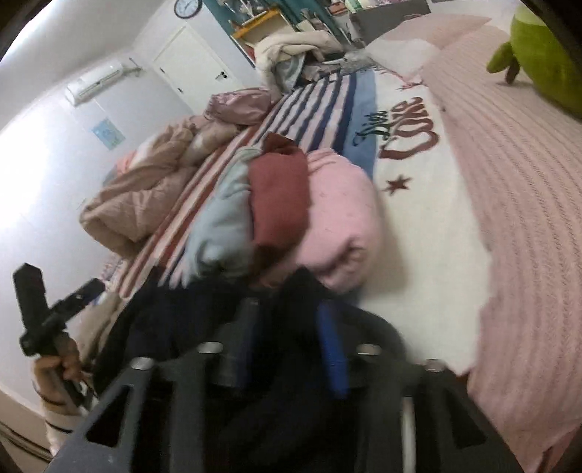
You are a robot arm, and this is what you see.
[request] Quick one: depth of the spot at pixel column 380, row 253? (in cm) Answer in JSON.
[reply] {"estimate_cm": 22.5}
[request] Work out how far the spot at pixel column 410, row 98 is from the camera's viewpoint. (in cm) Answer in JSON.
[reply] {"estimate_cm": 38.8}
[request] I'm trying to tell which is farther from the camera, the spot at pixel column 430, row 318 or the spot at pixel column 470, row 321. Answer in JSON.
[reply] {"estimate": "spot at pixel column 430, row 318"}
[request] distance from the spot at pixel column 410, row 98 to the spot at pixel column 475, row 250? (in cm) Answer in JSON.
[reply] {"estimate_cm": 40.7}
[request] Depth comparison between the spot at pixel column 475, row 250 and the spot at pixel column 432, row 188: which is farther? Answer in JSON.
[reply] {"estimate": "spot at pixel column 432, row 188"}
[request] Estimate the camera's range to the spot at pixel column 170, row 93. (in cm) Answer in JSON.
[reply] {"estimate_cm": 270.2}
